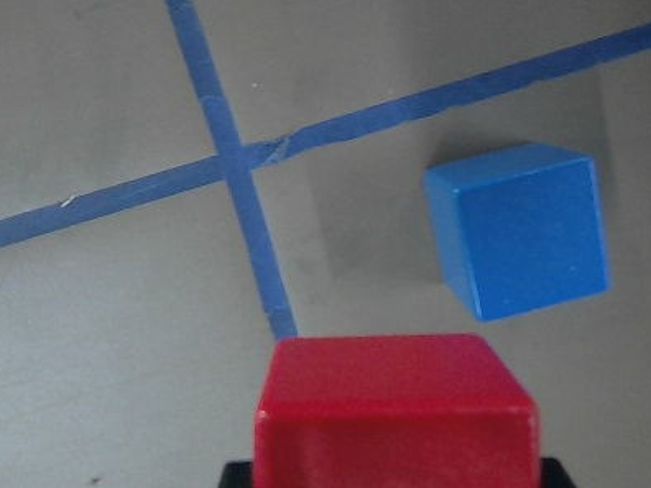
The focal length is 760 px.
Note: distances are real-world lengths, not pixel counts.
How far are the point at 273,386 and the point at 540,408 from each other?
0.21 meters

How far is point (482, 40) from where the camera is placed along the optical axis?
0.29 m

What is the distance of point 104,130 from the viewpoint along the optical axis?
0.29 meters

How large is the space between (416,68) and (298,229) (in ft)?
0.25

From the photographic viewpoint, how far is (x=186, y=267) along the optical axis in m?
0.30

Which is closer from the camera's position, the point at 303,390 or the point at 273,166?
the point at 303,390

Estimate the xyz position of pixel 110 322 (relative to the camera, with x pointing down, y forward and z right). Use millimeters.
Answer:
(31, 303, -84)

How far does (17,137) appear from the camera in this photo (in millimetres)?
284

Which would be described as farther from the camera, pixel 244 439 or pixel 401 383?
pixel 244 439

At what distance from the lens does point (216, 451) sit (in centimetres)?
31.9

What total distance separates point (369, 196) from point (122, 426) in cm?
13.7

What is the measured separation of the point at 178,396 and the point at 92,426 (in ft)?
0.12

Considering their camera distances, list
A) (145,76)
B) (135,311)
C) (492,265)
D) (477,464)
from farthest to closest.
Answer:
(135,311) > (145,76) > (492,265) > (477,464)

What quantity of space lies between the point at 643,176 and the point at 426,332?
4.25 inches

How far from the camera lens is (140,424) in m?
0.31

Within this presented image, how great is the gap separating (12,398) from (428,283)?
0.565 ft

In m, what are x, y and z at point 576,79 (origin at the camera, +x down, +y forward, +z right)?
(-0.064, 0.296, 0.098)

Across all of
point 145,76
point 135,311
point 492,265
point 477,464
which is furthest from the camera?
point 135,311

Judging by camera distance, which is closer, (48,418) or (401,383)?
(401,383)

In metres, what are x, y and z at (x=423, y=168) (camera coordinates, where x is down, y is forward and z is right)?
(-0.030, 0.299, 0.038)

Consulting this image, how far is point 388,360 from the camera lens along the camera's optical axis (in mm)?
158

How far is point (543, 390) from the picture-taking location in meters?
0.33

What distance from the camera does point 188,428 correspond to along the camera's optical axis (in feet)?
1.04
